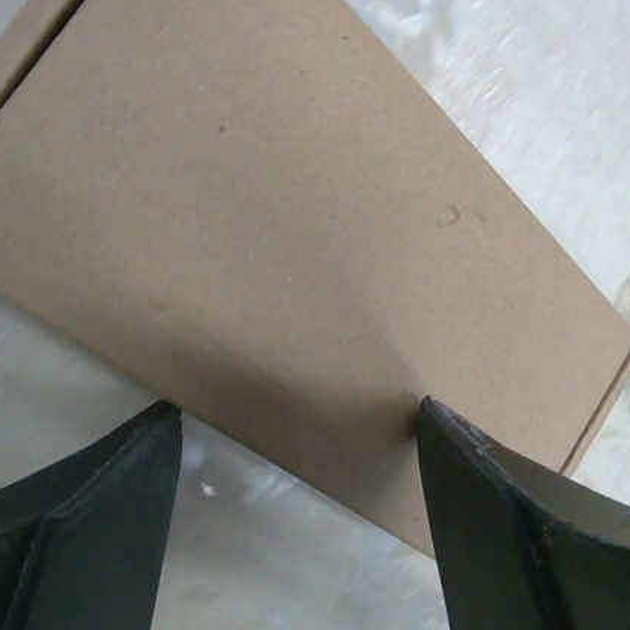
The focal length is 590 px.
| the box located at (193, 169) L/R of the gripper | left |
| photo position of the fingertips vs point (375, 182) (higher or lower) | lower |
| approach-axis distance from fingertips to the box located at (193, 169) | 2.6 cm |
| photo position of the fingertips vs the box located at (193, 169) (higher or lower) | lower |
